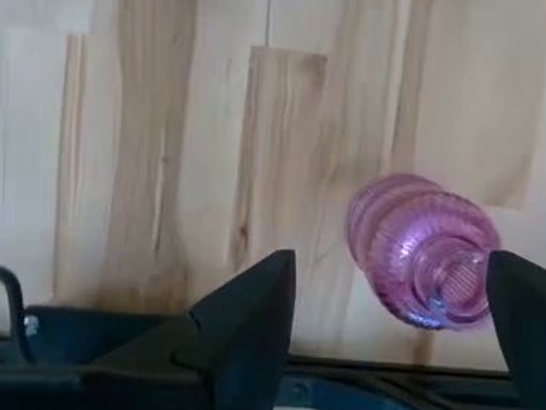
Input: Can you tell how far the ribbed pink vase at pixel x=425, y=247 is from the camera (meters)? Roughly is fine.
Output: 0.18 m
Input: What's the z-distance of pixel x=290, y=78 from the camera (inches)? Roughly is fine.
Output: 11 in
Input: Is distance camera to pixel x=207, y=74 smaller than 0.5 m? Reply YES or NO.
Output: YES
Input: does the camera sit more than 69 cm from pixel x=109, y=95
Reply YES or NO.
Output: NO
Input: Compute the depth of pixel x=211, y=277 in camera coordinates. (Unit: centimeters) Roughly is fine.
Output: 30 cm
